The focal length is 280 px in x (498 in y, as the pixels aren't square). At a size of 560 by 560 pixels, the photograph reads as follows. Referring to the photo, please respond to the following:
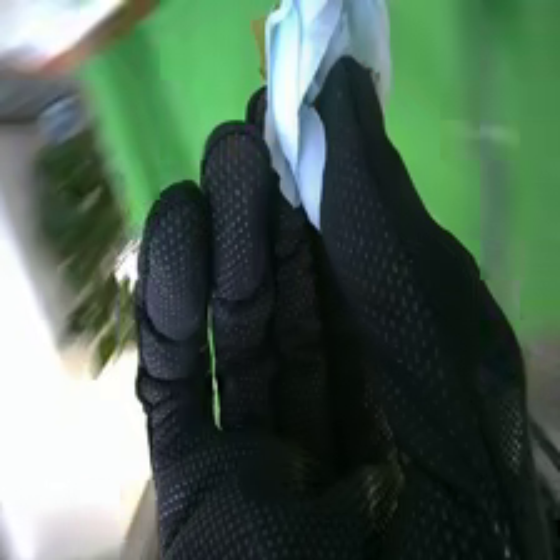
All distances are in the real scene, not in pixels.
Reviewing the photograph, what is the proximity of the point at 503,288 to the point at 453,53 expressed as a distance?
2.170 feet

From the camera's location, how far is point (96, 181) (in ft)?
8.29

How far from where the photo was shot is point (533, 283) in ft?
4.18

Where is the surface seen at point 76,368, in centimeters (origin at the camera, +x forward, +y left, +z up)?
(257.4, 189.8, -46.9)

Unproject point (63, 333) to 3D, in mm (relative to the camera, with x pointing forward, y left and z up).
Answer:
(2497, 1954, -280)

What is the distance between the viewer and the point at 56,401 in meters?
2.46

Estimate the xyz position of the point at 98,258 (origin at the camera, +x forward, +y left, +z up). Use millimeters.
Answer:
(2654, 1741, 103)

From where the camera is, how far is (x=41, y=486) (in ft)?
8.46

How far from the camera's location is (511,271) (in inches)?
49.51

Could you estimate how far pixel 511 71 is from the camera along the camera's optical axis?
3.544ft

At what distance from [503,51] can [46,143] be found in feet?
10.47

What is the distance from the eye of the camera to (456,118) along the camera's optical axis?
1.10 m

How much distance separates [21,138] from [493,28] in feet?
10.43

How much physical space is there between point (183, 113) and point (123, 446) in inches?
100.01

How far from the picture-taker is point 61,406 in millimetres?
2467

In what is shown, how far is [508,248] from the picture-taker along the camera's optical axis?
1.23 meters

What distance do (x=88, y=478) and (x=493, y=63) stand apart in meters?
3.38

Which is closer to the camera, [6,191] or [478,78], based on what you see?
[478,78]

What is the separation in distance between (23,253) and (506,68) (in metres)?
3.18

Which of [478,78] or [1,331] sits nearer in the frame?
[478,78]
